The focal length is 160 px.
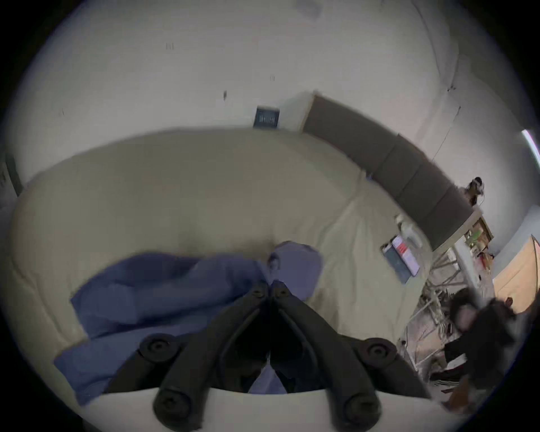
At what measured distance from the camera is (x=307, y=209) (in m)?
0.430

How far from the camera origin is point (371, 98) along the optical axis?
119.5 centimetres

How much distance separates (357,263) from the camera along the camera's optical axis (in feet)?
1.135

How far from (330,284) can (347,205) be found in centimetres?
30.0

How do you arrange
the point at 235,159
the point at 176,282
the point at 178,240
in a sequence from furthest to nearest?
the point at 235,159
the point at 178,240
the point at 176,282

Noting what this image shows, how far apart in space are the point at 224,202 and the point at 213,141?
1.335ft

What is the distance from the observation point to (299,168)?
23.18 inches

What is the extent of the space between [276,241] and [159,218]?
25.7cm

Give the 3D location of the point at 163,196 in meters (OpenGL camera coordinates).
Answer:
(-0.260, 0.050, -0.332)

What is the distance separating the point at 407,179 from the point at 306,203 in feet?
1.775

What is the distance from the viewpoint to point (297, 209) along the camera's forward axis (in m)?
0.417

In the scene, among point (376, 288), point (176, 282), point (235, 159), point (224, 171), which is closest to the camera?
point (176, 282)

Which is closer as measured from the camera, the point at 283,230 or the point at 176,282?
the point at 176,282

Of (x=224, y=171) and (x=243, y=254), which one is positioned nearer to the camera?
(x=243, y=254)

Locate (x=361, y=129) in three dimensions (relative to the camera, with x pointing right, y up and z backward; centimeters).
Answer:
(47.6, 45.6, -66.6)

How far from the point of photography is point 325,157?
720mm

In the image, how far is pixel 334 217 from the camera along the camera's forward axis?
0.436 m

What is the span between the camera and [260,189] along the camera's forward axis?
439mm

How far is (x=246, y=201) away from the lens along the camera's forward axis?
392 millimetres

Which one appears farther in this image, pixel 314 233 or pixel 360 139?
pixel 360 139

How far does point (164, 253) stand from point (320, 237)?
336 millimetres

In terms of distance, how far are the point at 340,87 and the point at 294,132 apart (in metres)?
0.693

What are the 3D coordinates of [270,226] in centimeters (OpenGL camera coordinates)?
(0.1, -2.1, -35.5)
